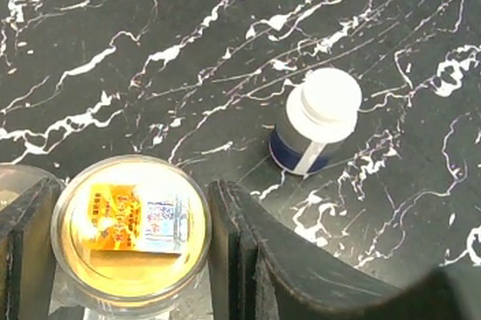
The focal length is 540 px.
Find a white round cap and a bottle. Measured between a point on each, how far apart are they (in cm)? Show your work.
White round cap: pixel (330, 90), depth ≈ 35.9 cm
Bottle: pixel (317, 118), depth ≈ 35.8 cm
Difference in the image plane ≈ 2.0 cm
Depth difference = 35.9 - 35.8 = 0.1 cm
Straight-line distance = √(difference in the image plane² + depth difference²) = √(2.0² + 0.1²) = 2.0 cm
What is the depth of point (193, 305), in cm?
37.5
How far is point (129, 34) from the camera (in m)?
0.48
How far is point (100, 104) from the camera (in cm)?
44.7
